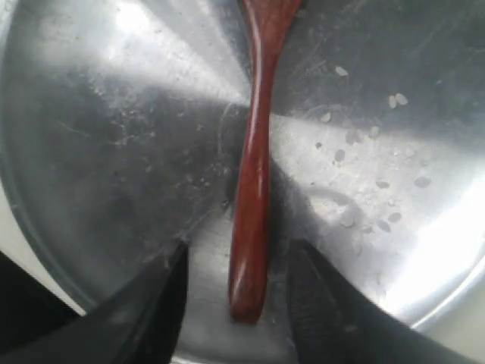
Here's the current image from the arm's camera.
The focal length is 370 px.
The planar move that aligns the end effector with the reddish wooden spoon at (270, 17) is 0.5 inches right and 3.0 inches up.
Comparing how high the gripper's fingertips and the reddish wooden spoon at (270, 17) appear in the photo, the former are lower.
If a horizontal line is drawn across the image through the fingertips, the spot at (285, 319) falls below it.
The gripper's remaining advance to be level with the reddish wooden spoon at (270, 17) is 2.0 inches.
